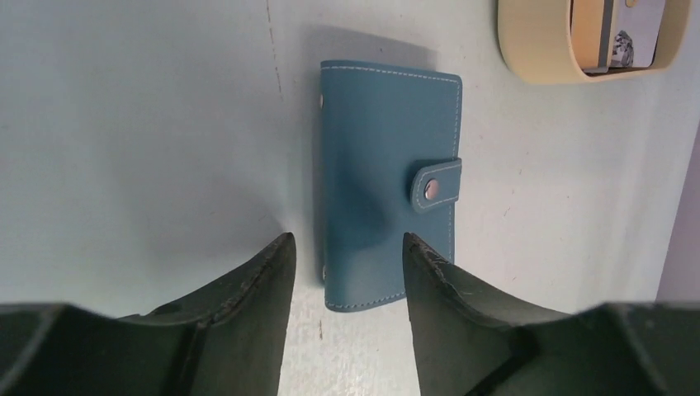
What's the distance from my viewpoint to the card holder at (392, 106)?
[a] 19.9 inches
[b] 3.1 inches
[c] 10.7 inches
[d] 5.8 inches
d
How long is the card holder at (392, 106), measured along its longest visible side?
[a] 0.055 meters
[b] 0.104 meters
b
